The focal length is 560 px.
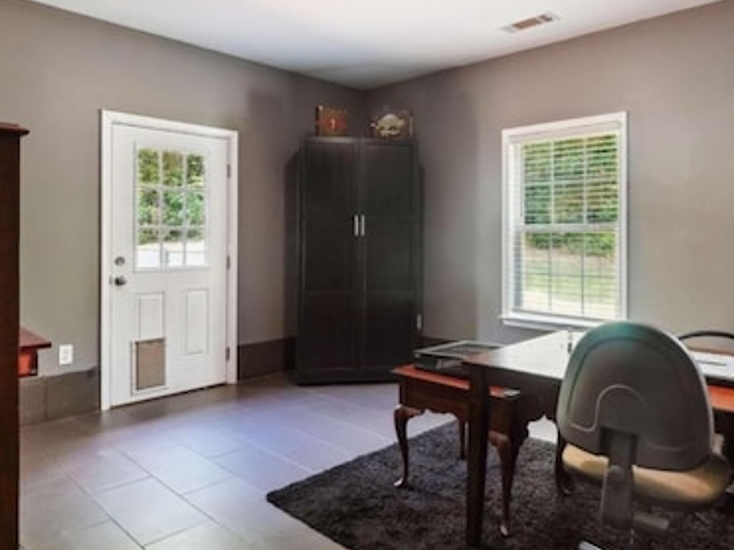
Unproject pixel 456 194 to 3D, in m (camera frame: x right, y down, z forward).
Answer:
(0.80, -0.72, 4.87)

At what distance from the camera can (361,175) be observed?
4.77 m

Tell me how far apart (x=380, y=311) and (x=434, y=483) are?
7.15 feet

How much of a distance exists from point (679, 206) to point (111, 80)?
13.1 feet

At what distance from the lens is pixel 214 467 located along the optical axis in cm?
307

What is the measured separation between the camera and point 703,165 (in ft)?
11.2

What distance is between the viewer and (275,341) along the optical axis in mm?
5074

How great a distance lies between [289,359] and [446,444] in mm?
2192

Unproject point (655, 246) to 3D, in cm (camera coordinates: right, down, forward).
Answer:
(199, -20, 368)

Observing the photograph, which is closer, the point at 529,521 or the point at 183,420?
the point at 529,521

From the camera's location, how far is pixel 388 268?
190 inches

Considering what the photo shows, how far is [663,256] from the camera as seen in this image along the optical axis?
3.65 m

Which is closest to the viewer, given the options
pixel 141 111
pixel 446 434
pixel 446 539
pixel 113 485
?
pixel 446 539

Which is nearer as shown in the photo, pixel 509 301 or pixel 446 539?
pixel 446 539

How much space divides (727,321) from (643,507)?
235cm

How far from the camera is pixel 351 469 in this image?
2962 millimetres

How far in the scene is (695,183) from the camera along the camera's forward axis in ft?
11.4

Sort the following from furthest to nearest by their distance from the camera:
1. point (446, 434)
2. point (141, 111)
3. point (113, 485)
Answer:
1. point (141, 111)
2. point (446, 434)
3. point (113, 485)

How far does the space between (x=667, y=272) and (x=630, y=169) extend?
0.76 m

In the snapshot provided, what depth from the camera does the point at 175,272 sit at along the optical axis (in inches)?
173

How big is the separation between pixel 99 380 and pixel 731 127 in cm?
449

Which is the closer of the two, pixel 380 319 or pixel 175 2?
pixel 175 2

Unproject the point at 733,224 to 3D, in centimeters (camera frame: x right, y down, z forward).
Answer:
(230, -32, 331)
